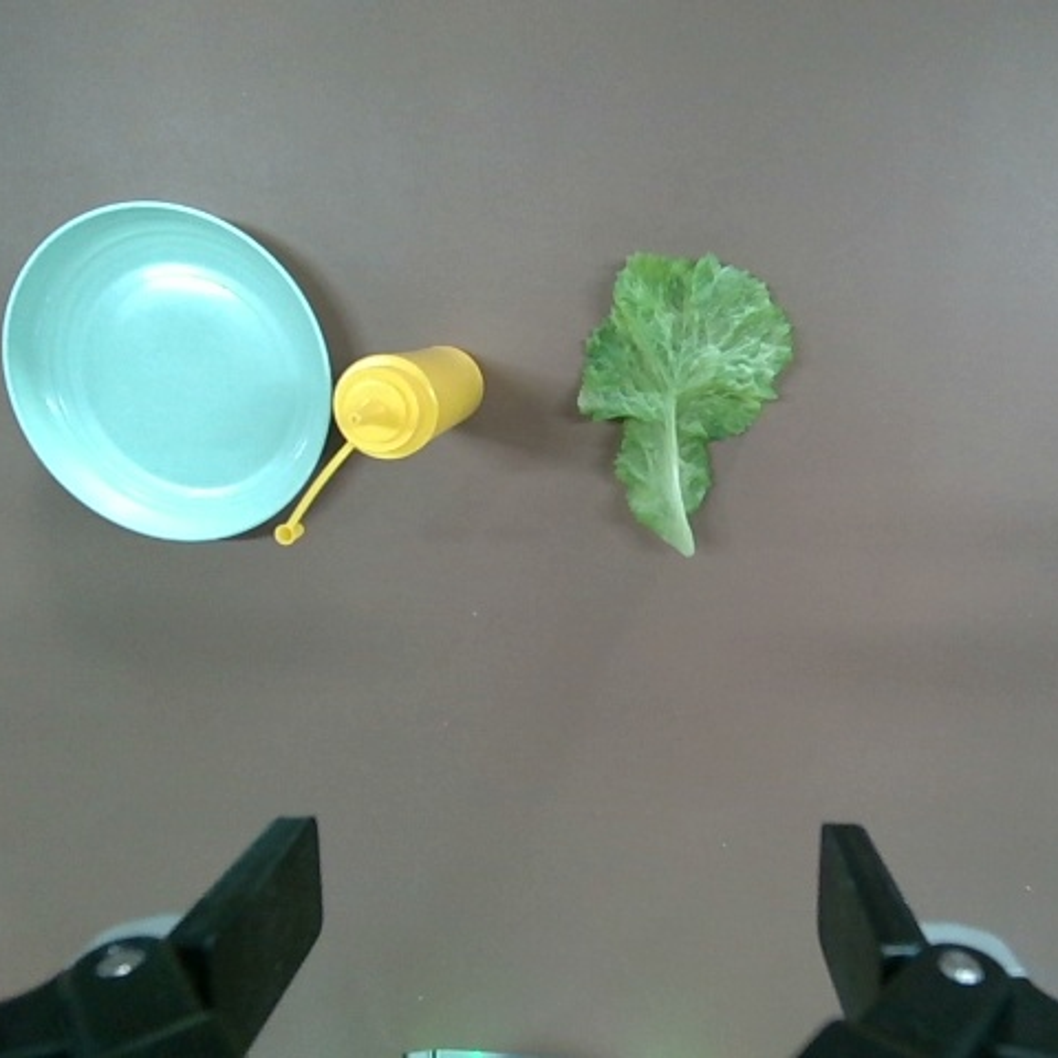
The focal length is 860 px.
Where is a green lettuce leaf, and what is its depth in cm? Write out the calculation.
Pixel: (688, 353)
Endpoints: (621, 478), (732, 268)
Size in the image = √((732 − 621)² + (478 − 268)²) = 238 px
Real size ≈ 13.8 cm
Distance from the camera = focal length × real size / size in the image = 860 × 13.8 / 238 = 49.9 cm
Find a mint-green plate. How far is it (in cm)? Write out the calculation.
Pixel: (166, 358)
Endpoints: (166, 203), (166, 538)
Size in the image = 538 − 203 = 335 px
Real size ≈ 20.0 cm
Distance from the camera = focal length × real size / size in the image = 860 × 20.0 / 335 = 51.3 cm
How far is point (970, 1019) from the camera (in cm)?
9.4
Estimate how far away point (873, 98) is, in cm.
47.4
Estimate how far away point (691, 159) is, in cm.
48.6
